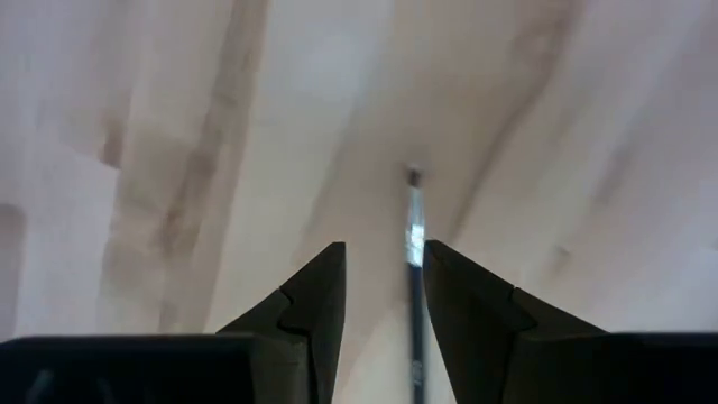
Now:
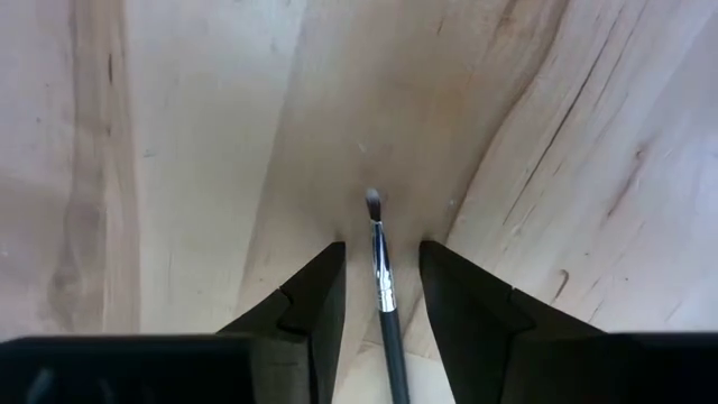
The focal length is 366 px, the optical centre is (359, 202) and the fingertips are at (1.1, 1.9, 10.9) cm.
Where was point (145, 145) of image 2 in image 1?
[256, 116]
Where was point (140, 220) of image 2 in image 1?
[239, 170]
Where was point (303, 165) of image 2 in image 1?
[364, 140]
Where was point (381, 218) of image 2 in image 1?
[418, 184]
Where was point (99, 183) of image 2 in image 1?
[217, 140]
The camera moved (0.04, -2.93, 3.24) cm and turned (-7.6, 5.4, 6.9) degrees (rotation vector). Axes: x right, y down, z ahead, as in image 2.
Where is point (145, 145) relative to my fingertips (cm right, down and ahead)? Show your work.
Match in image 1: (256, 116)
Lens distortion: small
Corrected for the turn = (256, 116) rotated by (7.6, -5.4, -6.9) degrees = (199, 75)
Shift in y = 75 - 145 = -70 px
Pixels from centre = 75 - 202 = -127 px
Depth = (focal length · move down - pixels from centre · move ahead) / shift = (366 · (-2.93) - (-127) · 3.24) / (-70) = (-1072.38 - (-411.48)) / (-70) = -660.9 / (-70) = 9.4 cm
Right of the camera = (x - centre x) · depth / focal length = (145 - 359) · 9.4 / 366 = -5.5 cm
Down from the camera = (y - centre y) · depth / focal length = (145 - 202) · 9.4 / 366 = -1.5 cm
From the fingertips = (right, down, depth) - fingertips = (-5.5, -1.5, 9.4) - (1.1, 1.9, 10.9) = (-6.6, -3.4, -1.5) cm
Between the fingers? no
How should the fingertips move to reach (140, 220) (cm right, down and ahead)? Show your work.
Match in image 1: (239, 170)
Lens distortion: small
Corrected for the turn = (239, 170) rotated by (7.6, -5.4, -6.9) degrees = (191, 136)
Shift in y = 136 - 220 = -84 px
Pixels from centre = 136 - 202 = -66 px
Depth = (focal length · move down - pixels from centre · move ahead) / shift = (366 · (-2.93) - (-66) · 3.24) / (-84) = (-1072.38 - (-213.84)) / (-84) = -858.54 / (-84) = 10.2 cm
Right of the camera = (x - centre x) · depth / focal length = (140 - 359) · 10.2 / 366 = -6.1 cm
Down from the camera = (y - centre y) · depth / focal length = (220 - 202) · 10.2 / 366 = 0.5 cm
From the fingertips = (right, down, depth) - fingertips = (-6.1, 0.5, 10.2) - (1.1, 1.9, 10.9) = (-7.2, -1.4, -0.7) cm
Between the fingers? no
